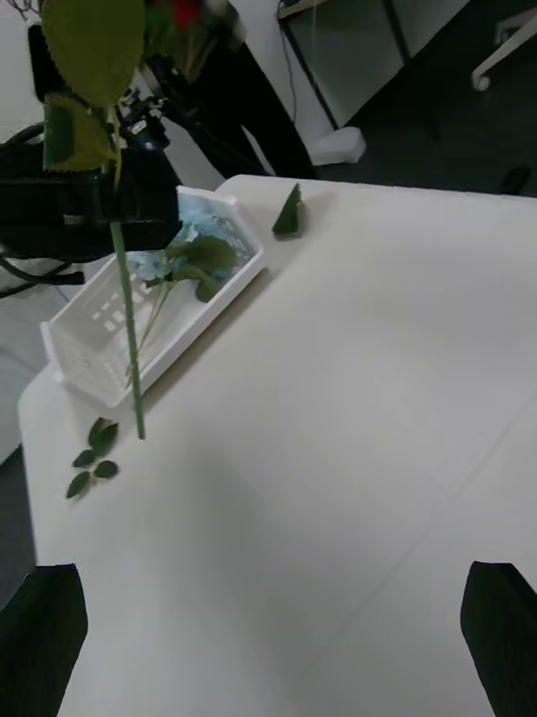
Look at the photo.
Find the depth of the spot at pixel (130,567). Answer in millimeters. 489
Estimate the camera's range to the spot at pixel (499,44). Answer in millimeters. 2100
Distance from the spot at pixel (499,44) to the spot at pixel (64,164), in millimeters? 2681
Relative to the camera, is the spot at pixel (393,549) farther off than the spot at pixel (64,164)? Yes
